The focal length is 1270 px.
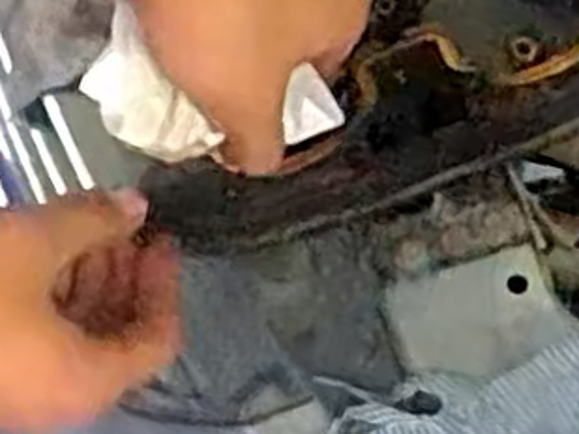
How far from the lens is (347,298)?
0.597m

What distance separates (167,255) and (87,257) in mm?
34

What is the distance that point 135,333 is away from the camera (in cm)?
49.6

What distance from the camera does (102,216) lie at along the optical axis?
501 mm

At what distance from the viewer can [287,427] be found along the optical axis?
577mm

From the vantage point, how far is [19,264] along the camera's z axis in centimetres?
45.5

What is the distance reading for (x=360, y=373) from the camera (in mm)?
589

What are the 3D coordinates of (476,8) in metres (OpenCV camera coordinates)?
(0.088, -0.097, 0.591)

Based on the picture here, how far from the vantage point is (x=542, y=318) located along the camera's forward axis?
0.569 meters

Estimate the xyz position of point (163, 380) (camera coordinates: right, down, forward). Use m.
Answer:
(-0.063, 0.083, 0.644)

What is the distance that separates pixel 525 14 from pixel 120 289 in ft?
0.739

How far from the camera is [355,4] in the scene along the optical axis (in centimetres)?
49.4

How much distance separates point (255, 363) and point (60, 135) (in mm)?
169

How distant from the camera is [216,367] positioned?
1.993ft

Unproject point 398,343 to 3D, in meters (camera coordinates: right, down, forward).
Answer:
(0.050, 0.058, 0.581)

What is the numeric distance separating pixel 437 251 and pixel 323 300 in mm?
59

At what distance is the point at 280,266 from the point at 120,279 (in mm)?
102

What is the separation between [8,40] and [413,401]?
0.973ft
